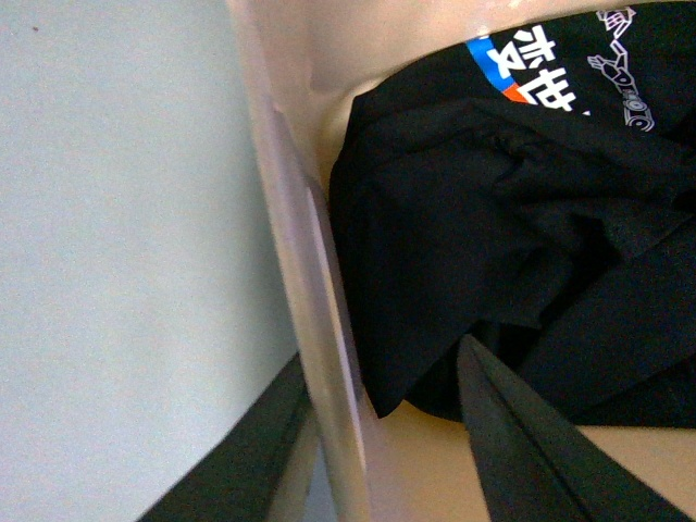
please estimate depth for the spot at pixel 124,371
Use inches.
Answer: Approximately 11.0 inches
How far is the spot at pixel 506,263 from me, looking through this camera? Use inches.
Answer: Approximately 8.5 inches
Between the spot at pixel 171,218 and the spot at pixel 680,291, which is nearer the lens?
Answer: The spot at pixel 680,291
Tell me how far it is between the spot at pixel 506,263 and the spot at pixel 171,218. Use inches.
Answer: Approximately 8.0 inches
